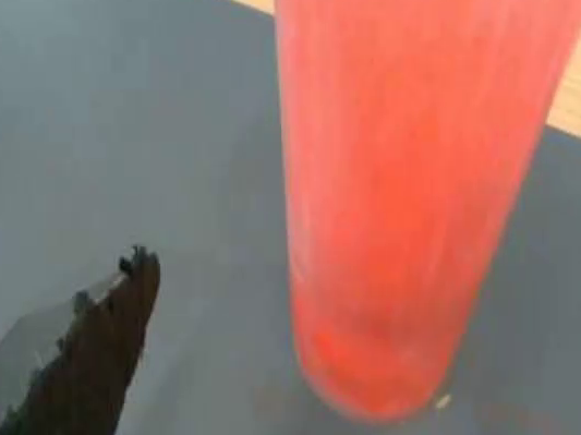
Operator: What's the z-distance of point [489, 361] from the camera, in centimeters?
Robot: 16.6 centimeters
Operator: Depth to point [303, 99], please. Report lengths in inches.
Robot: 4.4 inches
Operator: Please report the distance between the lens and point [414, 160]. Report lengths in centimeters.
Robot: 10.2 centimeters
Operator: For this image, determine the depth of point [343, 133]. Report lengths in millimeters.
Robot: 106 millimeters
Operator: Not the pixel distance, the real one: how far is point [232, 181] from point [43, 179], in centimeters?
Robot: 6.9 centimeters
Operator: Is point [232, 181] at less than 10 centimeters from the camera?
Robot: no
